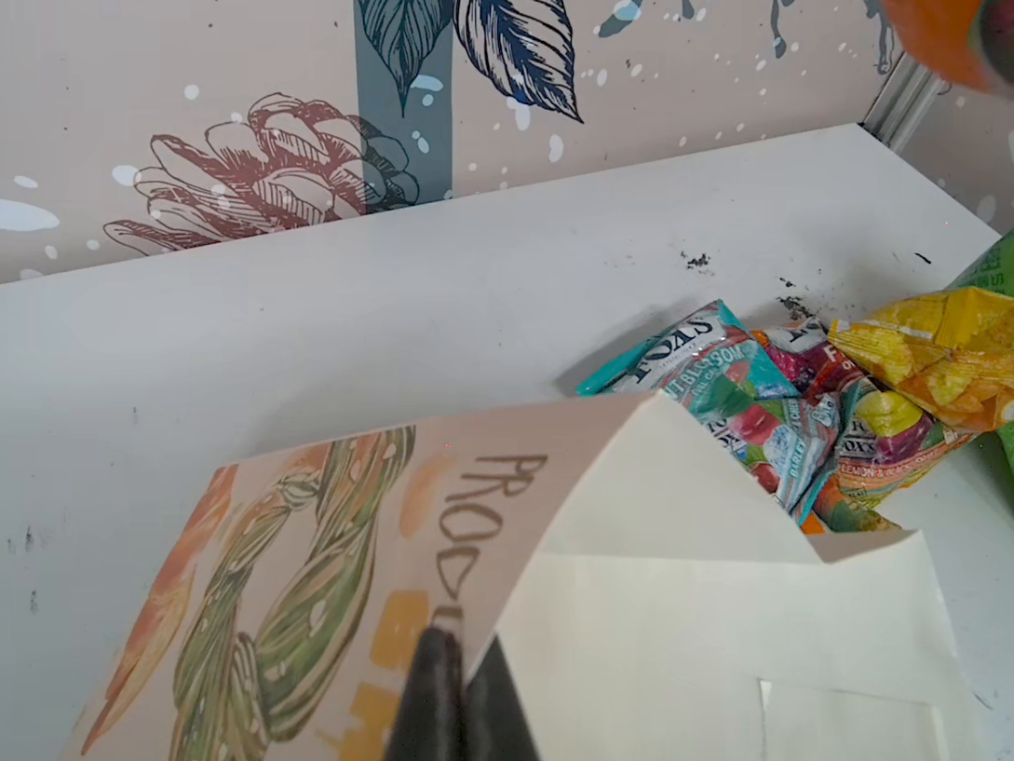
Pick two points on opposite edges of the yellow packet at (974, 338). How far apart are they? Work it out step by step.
Real size ≈ 8.9 cm
Edge pixels: (925, 410), (1004, 296)
Size in the image = sqrt((1004 - 925)^2 + (410 - 296)^2) = 139 px
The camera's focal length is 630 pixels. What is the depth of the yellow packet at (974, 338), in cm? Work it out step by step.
Distance = focal length * real size / size in the image = 630 * 8.9 / 139 = 40.3 cm
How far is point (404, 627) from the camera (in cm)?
9.8
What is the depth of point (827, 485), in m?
0.39
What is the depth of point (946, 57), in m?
0.14
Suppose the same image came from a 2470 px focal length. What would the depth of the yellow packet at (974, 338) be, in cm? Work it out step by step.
Distance = focal length * real size / size in the image = 2470 * 8.9 / 139 = 158.2 cm
